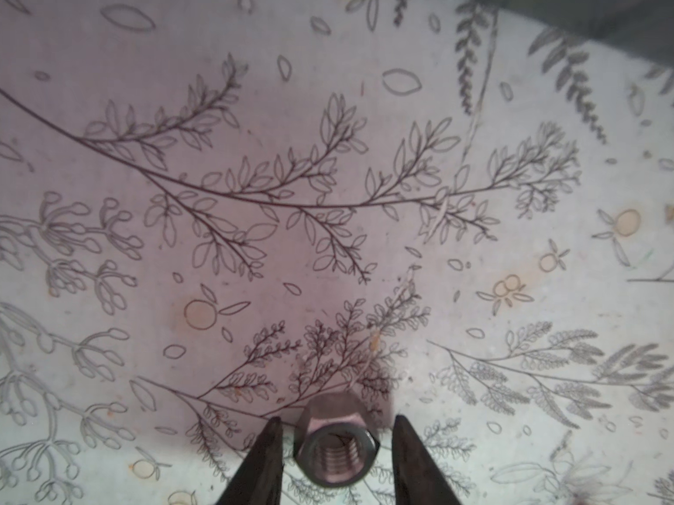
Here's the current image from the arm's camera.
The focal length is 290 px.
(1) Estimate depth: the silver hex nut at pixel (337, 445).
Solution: 95 millimetres.
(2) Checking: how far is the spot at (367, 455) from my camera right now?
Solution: 89 millimetres.
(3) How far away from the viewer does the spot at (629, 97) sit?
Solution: 85 millimetres.
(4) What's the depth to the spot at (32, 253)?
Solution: 79 millimetres.
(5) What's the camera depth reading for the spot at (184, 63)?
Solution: 74 millimetres.
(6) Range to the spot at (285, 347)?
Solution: 91 millimetres.
